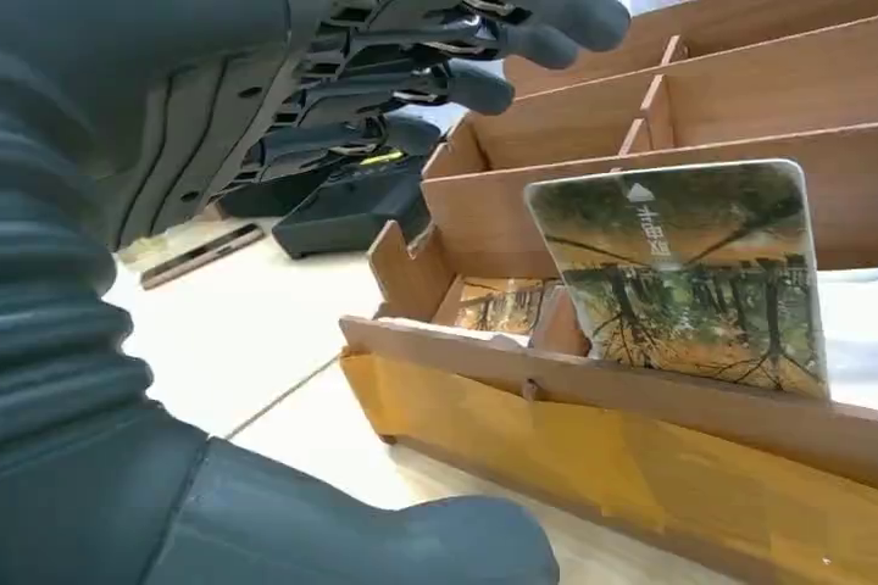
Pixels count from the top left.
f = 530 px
The wooden divider box @ (662, 482) doesn't move. Which direction in the frame, up or down, does the card have to travel to reach it? Answer: down
which way should the card move sideways to be horizontally centered in the image? one word please. Answer: left
Would you say the card is wider than 10 cm? Answer: no
